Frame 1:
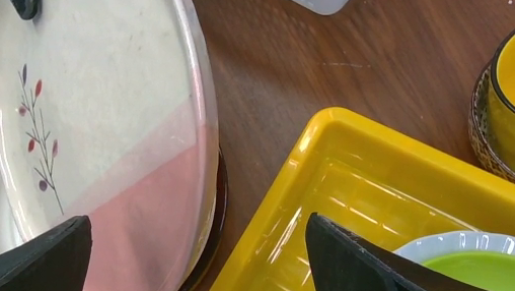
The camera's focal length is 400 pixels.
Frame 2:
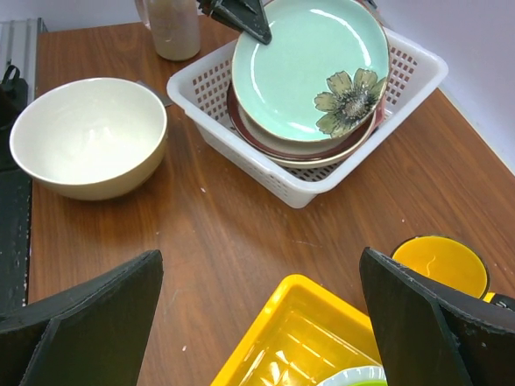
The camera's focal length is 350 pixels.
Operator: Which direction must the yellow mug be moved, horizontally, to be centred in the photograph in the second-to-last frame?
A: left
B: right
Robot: A
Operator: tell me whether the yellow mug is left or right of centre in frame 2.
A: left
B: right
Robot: B
